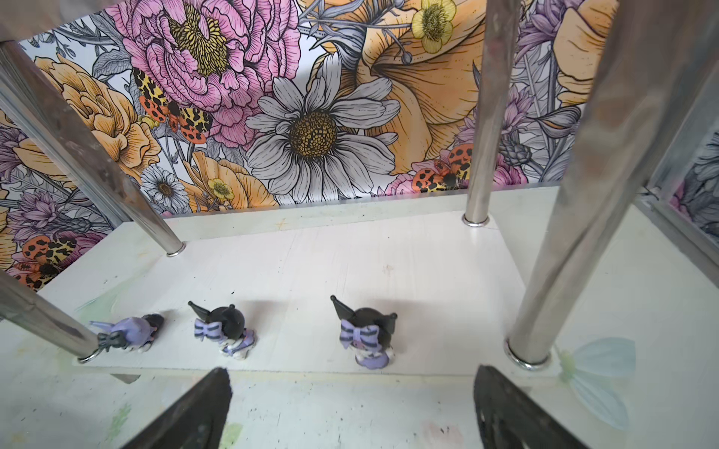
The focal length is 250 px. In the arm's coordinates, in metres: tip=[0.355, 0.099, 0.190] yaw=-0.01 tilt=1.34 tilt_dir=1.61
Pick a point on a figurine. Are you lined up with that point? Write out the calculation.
Figurine: pixel (221, 324)
Spot straight below the gripper: below the picture
Error right in the picture ≈ -0.131 m
Error up in the picture ≈ 0.084 m
Picture right, in the arm's axes = (cos(yaw), sin(yaw)) = (cos(-0.01), sin(-0.01)) = (1.000, -0.010)
Picture up, in the arm's axes = (-sin(yaw), cos(yaw)) = (0.010, 1.000)
Move = error right × picture right + error up × picture up = -0.131 × (1.000, -0.010) + 0.084 × (0.010, 1.000) = (-0.130, 0.085) m
New position = tip + move = (0.355, 0.099) + (-0.130, 0.085) = (0.225, 0.184) m
Distance to move = √((-0.130)² + 0.085²) = 0.155 m
Lined up (within 0.02 m)? 0.155 ≥ 0.02, so no
